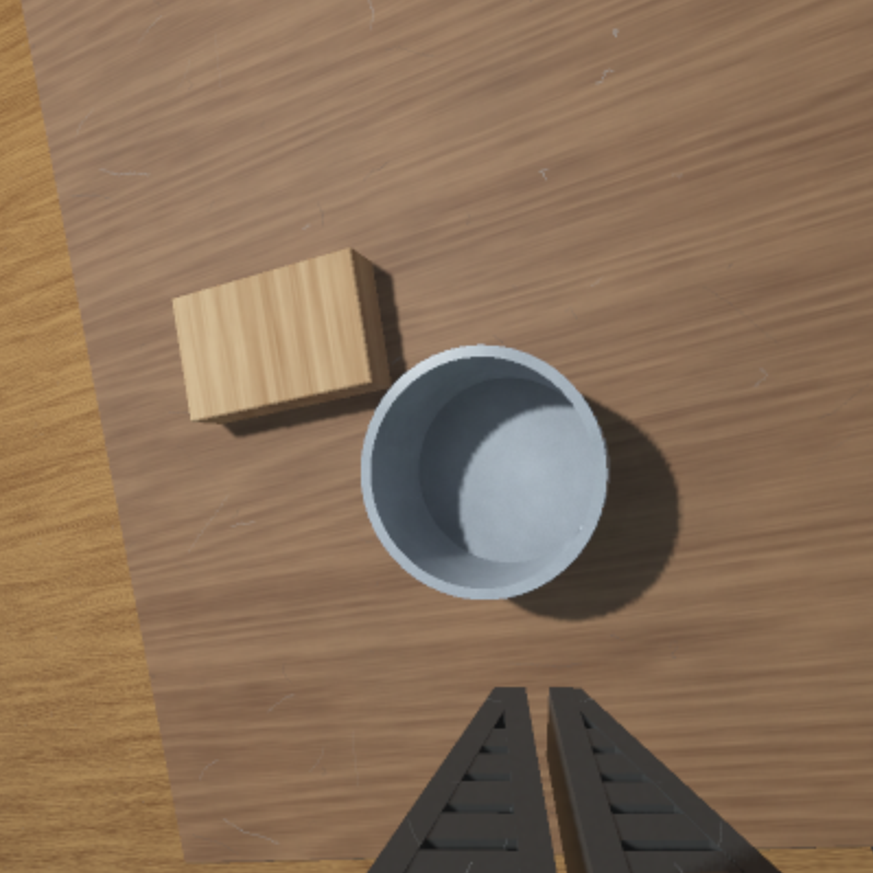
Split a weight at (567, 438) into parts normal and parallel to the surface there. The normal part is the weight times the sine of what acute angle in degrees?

about 90°

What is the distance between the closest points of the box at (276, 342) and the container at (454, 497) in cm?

about 2.4 centimetres

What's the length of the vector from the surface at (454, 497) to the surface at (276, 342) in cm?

about 11.9 centimetres

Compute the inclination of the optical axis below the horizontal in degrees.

about 71°

